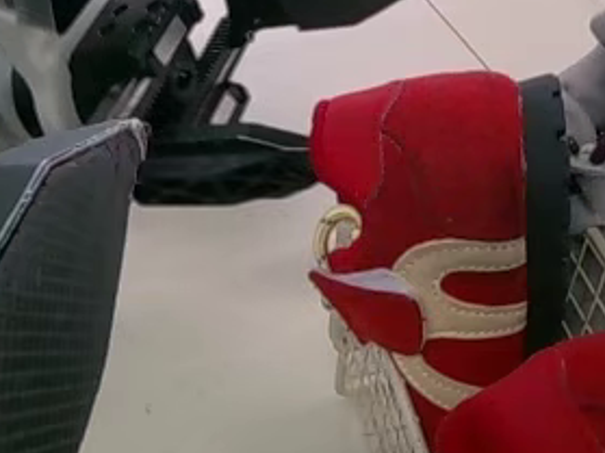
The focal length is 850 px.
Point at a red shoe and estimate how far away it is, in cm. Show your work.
Pixel: (445, 165)
Endpoints: (326, 256), (564, 256)
Apparent size = 564 - 326 = 238 px
True size: about 6.5 cm
Distance = focal length * true size / apparent size = 850 * 6.5 / 238 = 23.2 cm
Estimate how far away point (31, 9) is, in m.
0.262
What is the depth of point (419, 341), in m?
0.226
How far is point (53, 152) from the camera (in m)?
0.083
